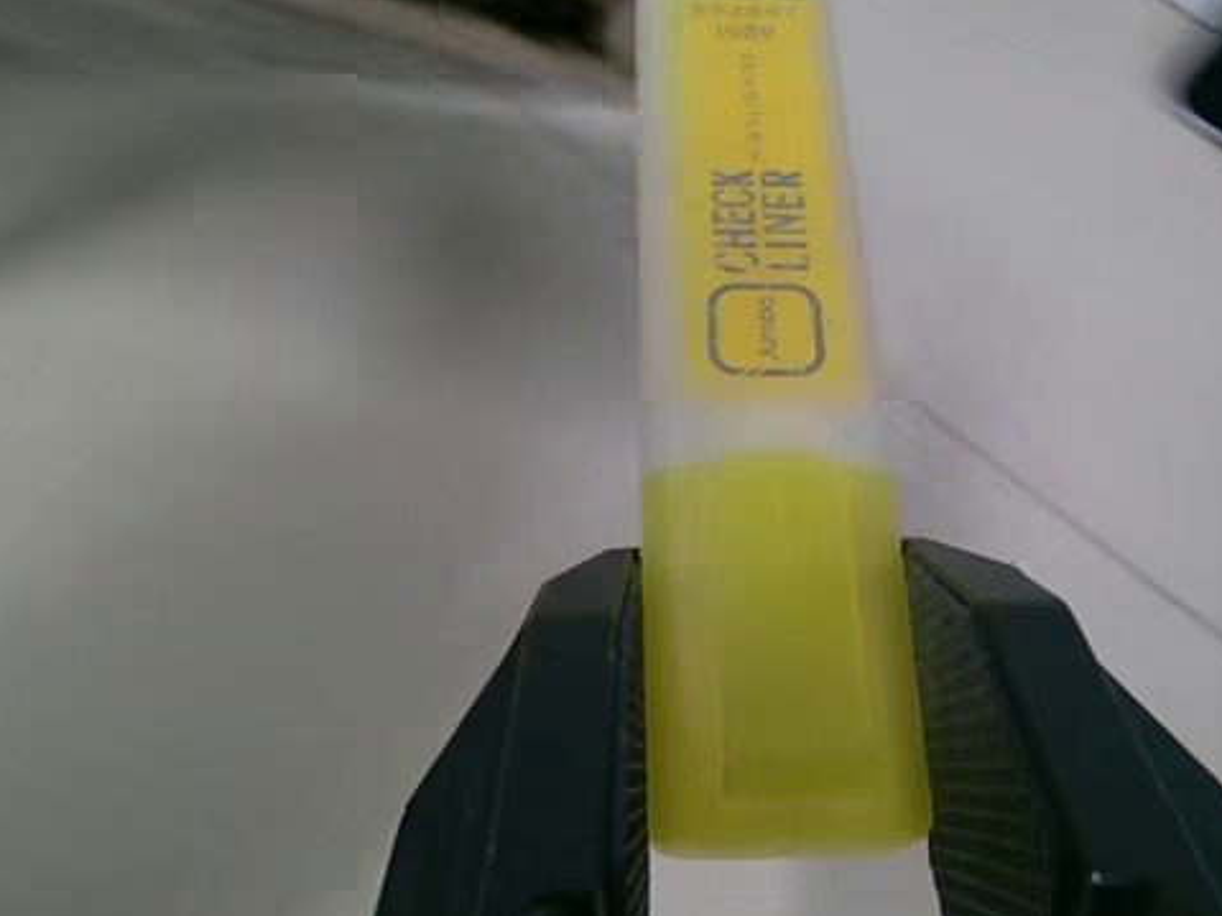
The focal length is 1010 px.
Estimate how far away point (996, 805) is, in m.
0.068
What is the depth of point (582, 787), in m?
0.064
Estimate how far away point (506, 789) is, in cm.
6.5
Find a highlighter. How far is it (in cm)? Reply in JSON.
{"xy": [771, 552], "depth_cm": 9.1}
